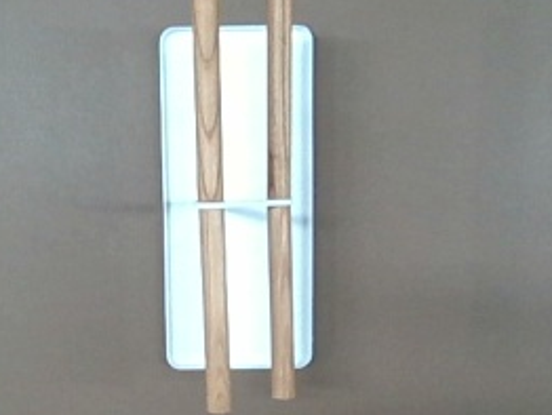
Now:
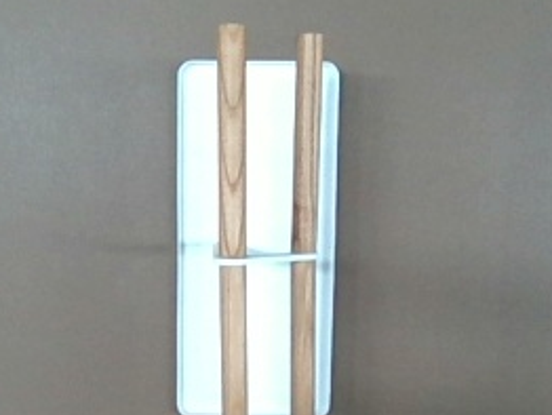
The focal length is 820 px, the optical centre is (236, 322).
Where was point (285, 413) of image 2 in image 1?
[267, 361]
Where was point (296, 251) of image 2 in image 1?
[271, 197]
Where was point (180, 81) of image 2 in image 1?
[161, 46]
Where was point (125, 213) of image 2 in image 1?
[113, 175]
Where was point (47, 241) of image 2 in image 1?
[39, 203]
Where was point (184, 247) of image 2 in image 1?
[169, 205]
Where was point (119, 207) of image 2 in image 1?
[107, 169]
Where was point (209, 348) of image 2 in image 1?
[196, 302]
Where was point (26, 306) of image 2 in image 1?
[21, 266]
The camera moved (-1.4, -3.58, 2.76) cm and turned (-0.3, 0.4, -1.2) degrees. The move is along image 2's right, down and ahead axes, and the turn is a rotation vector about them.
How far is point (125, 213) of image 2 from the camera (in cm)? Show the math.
Match in image 1: (113, 175)
Lens distortion: small
Corrected for the turn = (113, 175) rotated by (0.3, -0.4, 1.2) degrees = (110, 168)
Disparity in y = 168 - 213 = -45 px
Pixels from centre = 168 - 322 = -154 px
Depth = (focal length * move down - pixels from centre * move ahead) / disparity = (820 * (-3.58) - (-154) * 2.76) / (-45) = (-2935.6 - (-425.04)) / (-45) = -2510.56 / (-45) = 55.8 cm
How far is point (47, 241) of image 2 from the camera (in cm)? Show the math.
Match in image 1: (39, 203)
Lens distortion: small
Corrected for the turn = (39, 203) rotated by (0.3, -0.4, 1.2) degrees = (35, 194)
Disparity in y = 194 - 241 = -47 px
Pixels from centre = 194 - 322 = -128 px
Depth = (focal length * move down - pixels from centre * move ahead) / disparity = (820 * (-3.58) - (-128) * 2.76) / (-47) = (-2935.6 - (-353.28)) / (-47) = -2582.32 / (-47) = 54.9 cm
